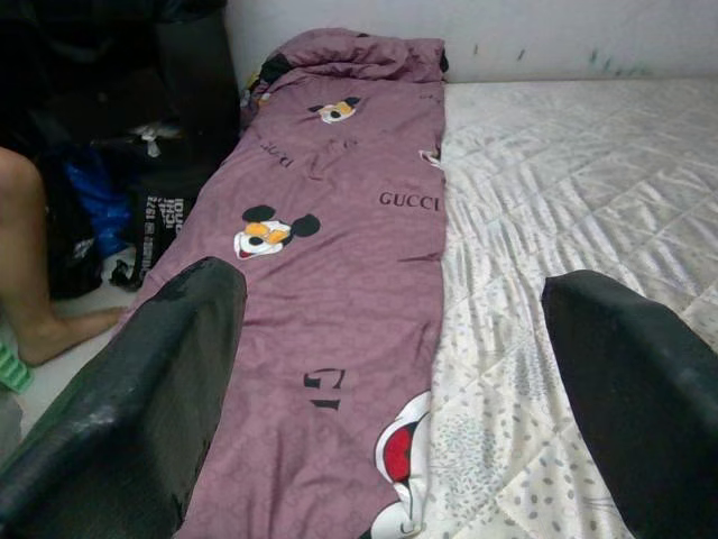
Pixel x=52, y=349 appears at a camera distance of 1026 mm.
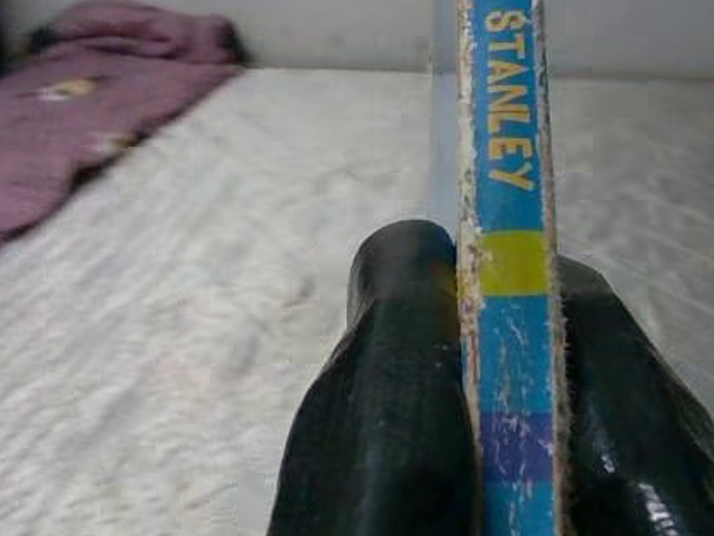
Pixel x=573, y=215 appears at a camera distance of 877 mm.
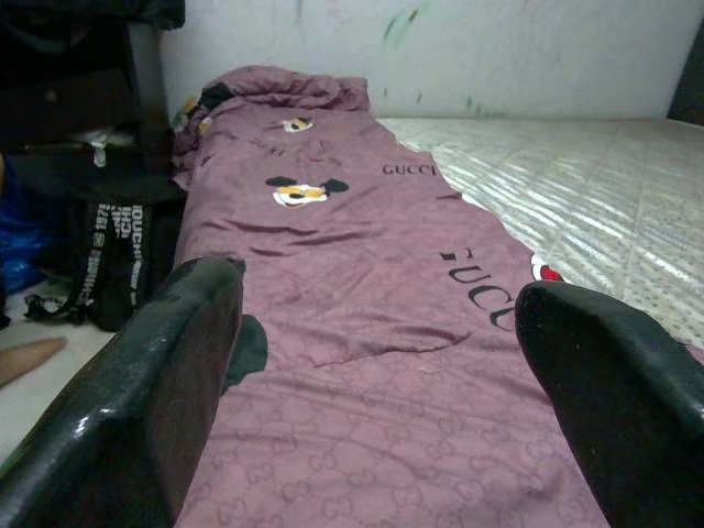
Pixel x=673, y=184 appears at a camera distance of 915 mm.
